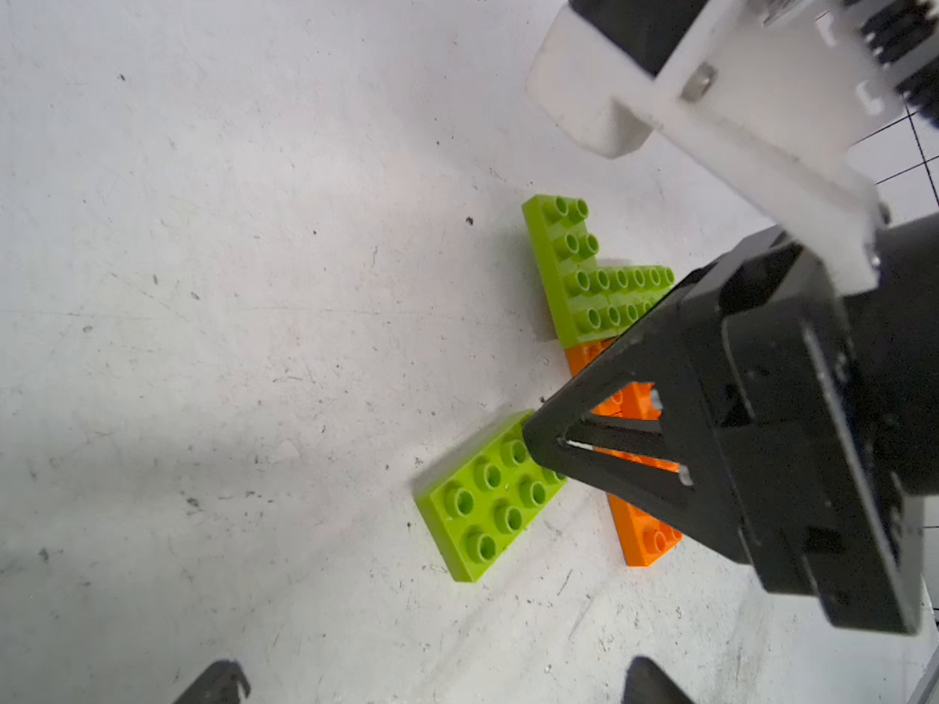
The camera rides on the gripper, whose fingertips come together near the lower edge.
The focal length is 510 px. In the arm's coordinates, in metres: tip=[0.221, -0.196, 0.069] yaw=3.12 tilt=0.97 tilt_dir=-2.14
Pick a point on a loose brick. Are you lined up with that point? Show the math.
Loose brick: pixel (486, 500)
Spot straight below the gripper: (286, 644)
Gap right in the picture: about 0.064 m
Gap up in the picture: about 0.038 m
Picture right, in the arm's axes = (cos(yaw), sin(yaw)) = (cos(3.12), sin(3.12)) = (-1.000, 0.022)
Picture up, in the arm's axes = (-sin(yaw), cos(yaw)) = (-0.022, -1.000)
Move = gap right * picture right + gap up * picture up = 0.064 * (-1.000, 0.022) + 0.038 * (-0.022, -1.000) = (-0.065, -0.037) m
Goal = tip + move = (0.221, -0.196) + (-0.065, -0.037) = (0.156, -0.233) m
Length of the move = sqrt((-0.065)^2 + (-0.037)^2) = 0.075 m
Lined up (within 0.02 m)? 0.075 >= 0.02, so no
